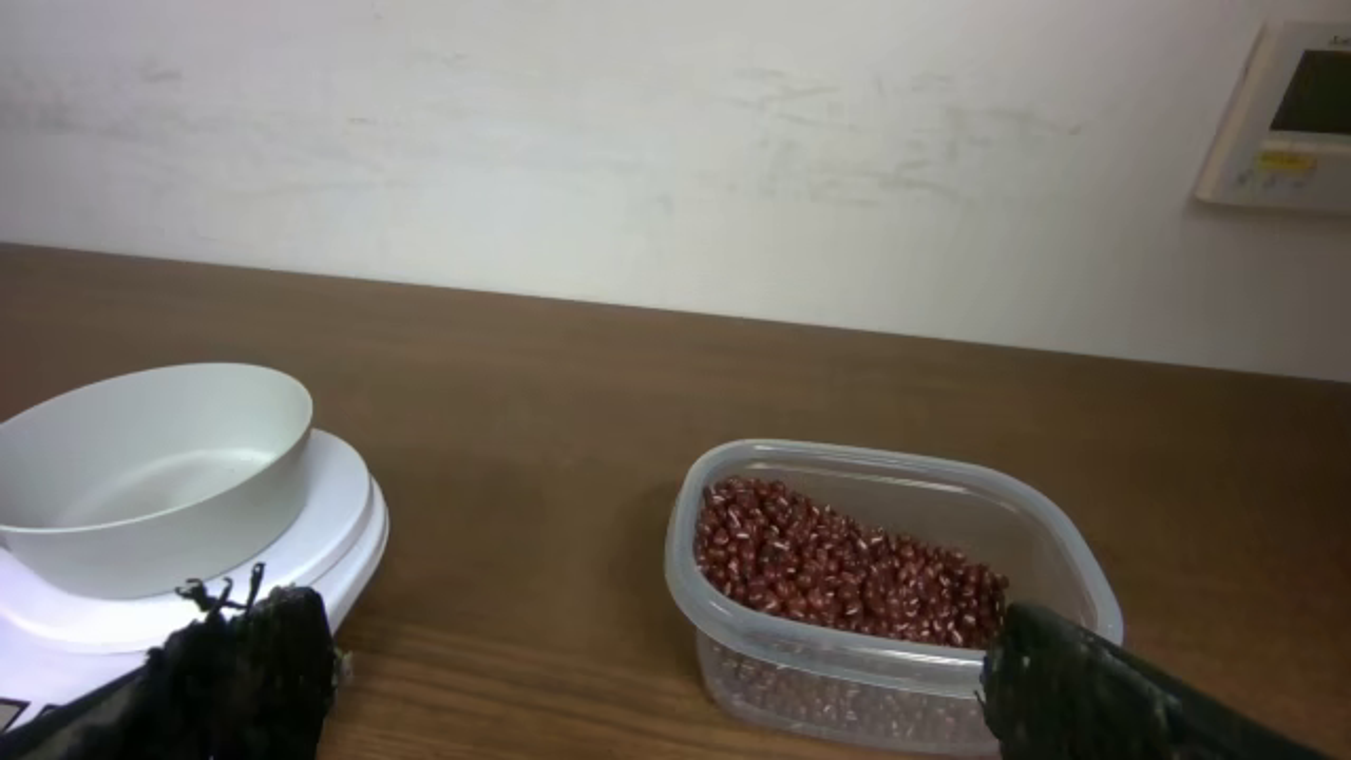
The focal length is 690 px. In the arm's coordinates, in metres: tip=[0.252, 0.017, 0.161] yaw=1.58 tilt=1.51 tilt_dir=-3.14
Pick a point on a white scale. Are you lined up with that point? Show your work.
White scale: pixel (77, 640)
Spot straight below the gripper: below the picture
Offset right in the picture ≈ -0.212 m
Offset up in the picture ≈ 0.106 m
Picture right, in the arm's axes = (cos(yaw), sin(yaw)) = (cos(1.58), sin(1.58)) = (-0.009, 1.000)
Picture up, in the arm's axes = (-sin(yaw), cos(yaw)) = (-1.000, -0.009)
Move = offset right × picture right + offset up × picture up = -0.212 × (-0.009, 1.000) + 0.106 × (-1.000, -0.009) = (-0.104, -0.213) m
Goal = tip + move = (0.252, 0.017) + (-0.104, -0.213) = (0.148, -0.196) m
Distance to move = √((-0.104)² + (-0.213)²) = 0.237 m
Lined up (within 0.02 m)? 0.237 ≥ 0.02, so no
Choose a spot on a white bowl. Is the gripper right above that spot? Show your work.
White bowl: pixel (153, 486)
Spot straight below the gripper: below the picture
Offset right in the picture ≈ -0.235 m
Offset up in the picture ≈ 0.186 m
Picture right, in the arm's axes = (cos(yaw), sin(yaw)) = (cos(1.58), sin(1.58)) = (-0.009, 1.000)
Picture up, in the arm's axes = (-sin(yaw), cos(yaw)) = (-1.000, -0.009)
Move = offset right × picture right + offset up × picture up = -0.235 × (-0.009, 1.000) + 0.186 × (-1.000, -0.009) = (-0.184, -0.237) m
Goal = tip + move = (0.252, 0.017) + (-0.184, -0.237) = (0.068, -0.220) m
Distance to move = √((-0.184)² + (-0.237)²) = 0.300 m
Lined up (within 0.02 m)? 0.300 ≥ 0.02, so no
